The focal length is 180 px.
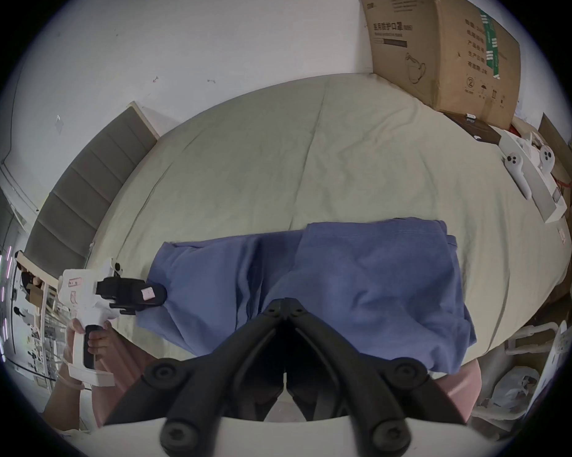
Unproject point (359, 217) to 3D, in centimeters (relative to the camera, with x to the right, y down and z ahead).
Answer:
(9.5, -1.4, 21.5)

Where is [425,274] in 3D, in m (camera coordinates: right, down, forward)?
(0.151, 0.050, 0.146)

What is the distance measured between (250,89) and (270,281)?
1069mm

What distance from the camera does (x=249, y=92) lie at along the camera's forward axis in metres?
0.806

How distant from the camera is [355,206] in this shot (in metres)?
0.226

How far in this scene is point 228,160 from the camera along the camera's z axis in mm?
374

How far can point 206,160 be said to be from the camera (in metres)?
0.414

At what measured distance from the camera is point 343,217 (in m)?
0.221

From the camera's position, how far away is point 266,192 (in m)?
0.280

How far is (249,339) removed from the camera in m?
0.062

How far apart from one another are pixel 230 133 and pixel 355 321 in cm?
55.9

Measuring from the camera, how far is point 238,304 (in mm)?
178

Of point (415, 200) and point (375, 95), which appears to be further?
point (375, 95)

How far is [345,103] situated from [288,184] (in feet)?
1.230

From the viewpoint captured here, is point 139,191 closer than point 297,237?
No

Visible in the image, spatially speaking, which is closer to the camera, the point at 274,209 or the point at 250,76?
the point at 274,209

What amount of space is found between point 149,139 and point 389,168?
138.5 cm

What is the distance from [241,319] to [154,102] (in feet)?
4.541

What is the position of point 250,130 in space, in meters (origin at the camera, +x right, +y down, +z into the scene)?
(-0.099, -0.278, 0.440)

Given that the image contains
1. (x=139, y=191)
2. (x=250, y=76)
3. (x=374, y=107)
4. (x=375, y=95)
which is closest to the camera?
(x=374, y=107)

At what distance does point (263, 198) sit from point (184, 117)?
113.3cm

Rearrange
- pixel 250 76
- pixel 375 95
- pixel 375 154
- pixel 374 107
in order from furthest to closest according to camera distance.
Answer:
pixel 250 76, pixel 375 95, pixel 374 107, pixel 375 154

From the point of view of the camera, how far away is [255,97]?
66.5cm
